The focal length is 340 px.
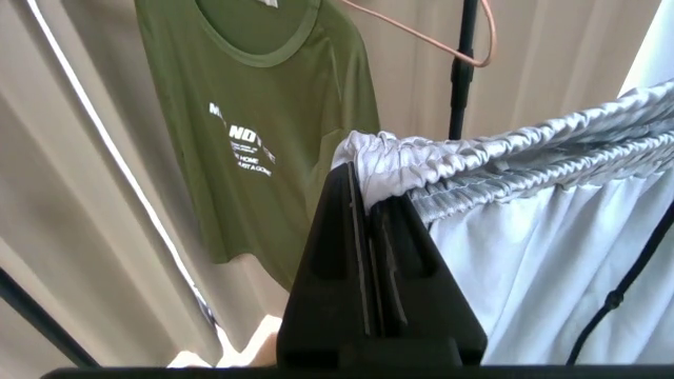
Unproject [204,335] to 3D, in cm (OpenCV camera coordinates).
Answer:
(-33.8, 40.4, 93.5)

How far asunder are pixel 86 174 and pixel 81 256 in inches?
8.26

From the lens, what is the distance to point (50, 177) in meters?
0.630

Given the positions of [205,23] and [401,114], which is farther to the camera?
[401,114]

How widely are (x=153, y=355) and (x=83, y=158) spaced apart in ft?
2.106

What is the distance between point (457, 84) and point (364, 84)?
0.313m

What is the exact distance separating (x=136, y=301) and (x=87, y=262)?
0.179m

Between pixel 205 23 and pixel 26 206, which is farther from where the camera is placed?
pixel 26 206

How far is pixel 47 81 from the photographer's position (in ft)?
1.671

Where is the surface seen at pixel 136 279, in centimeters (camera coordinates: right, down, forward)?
(-45.8, 22.1, 82.0)

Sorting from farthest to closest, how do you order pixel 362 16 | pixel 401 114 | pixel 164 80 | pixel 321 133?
pixel 401 114, pixel 362 16, pixel 164 80, pixel 321 133

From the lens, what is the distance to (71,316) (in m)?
0.746

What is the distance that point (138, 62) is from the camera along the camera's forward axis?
55.5cm

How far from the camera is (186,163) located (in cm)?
61.3

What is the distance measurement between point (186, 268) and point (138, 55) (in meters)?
0.460

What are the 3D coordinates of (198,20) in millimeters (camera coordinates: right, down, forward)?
(-152, -193, 403)

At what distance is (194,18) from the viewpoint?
40.5cm

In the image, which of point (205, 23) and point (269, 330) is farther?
point (269, 330)

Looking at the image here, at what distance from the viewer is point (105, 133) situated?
57.0 centimetres

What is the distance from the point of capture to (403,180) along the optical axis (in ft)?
0.370

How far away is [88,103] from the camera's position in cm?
53.6

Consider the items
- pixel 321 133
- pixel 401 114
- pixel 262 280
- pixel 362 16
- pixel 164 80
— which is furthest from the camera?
pixel 262 280

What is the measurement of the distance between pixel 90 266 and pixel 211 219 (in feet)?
1.022
